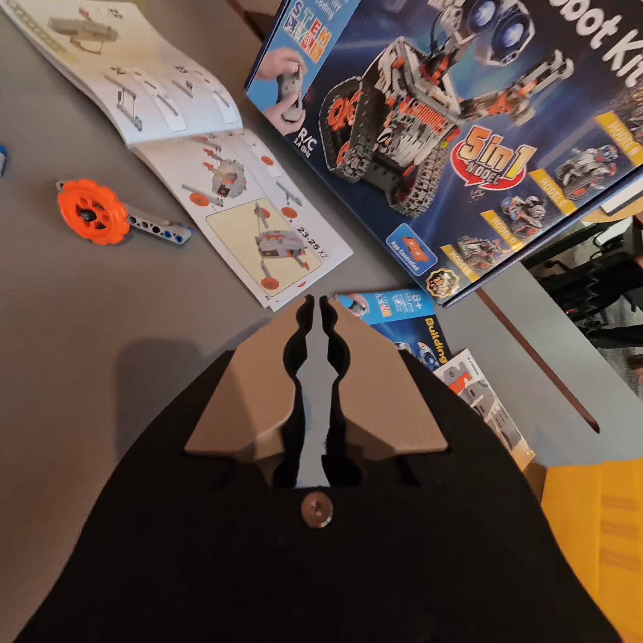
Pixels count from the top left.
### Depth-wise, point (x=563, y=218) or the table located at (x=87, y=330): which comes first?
the table located at (x=87, y=330)

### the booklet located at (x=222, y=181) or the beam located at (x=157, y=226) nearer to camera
the beam

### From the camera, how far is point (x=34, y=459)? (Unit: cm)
about 13.7 cm

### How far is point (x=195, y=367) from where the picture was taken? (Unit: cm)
about 18.6 cm

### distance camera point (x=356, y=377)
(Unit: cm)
about 8.4 cm

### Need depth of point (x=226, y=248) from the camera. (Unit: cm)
about 23.1 cm

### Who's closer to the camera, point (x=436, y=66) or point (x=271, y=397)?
point (x=271, y=397)

